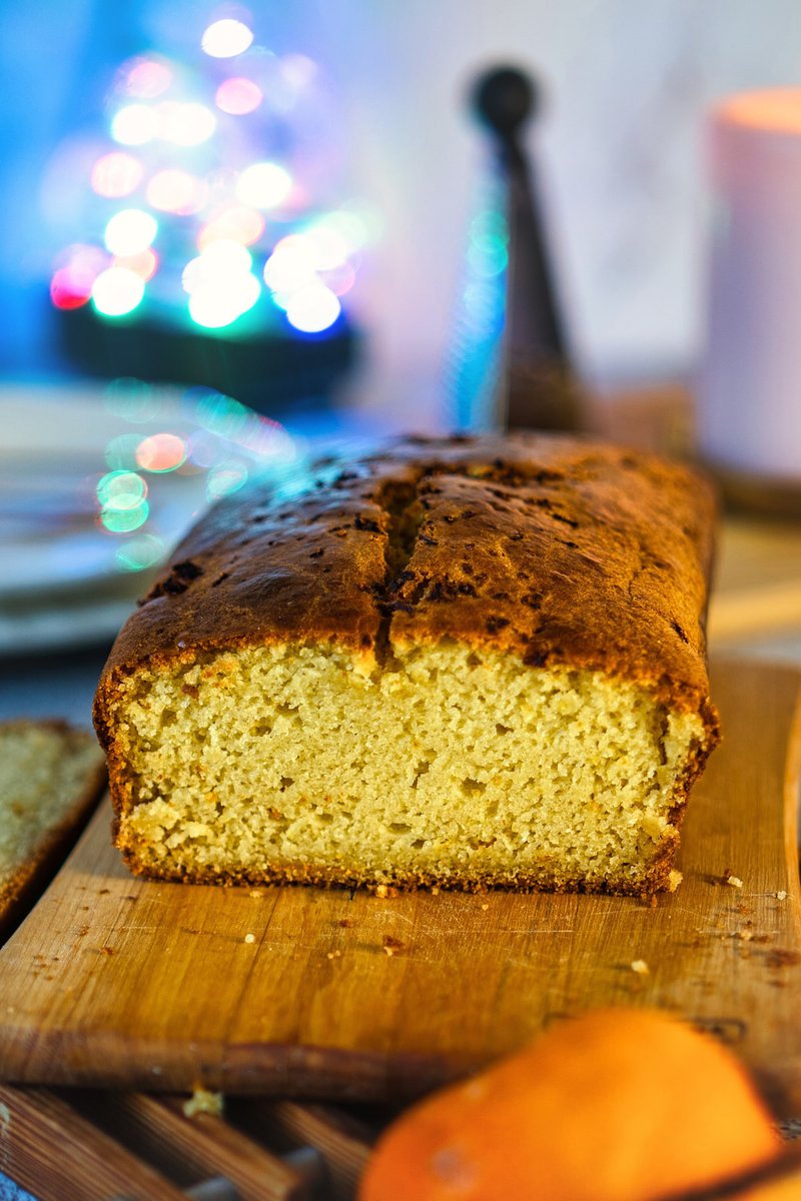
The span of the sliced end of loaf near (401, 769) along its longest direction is 10.4 centimeters.
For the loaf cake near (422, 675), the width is 10.9 centimeters.
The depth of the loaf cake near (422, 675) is 34.0 centimeters.
